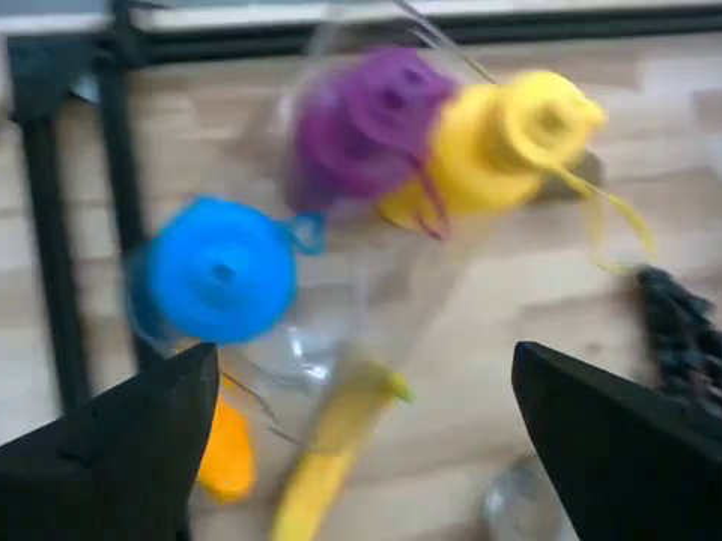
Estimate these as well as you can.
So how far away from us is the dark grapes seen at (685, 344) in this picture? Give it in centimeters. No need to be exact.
44
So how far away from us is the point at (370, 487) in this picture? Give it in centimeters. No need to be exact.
40
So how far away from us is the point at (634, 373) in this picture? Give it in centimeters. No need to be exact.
46
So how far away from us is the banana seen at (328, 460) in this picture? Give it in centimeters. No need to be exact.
37
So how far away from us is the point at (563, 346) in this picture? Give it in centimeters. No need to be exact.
45
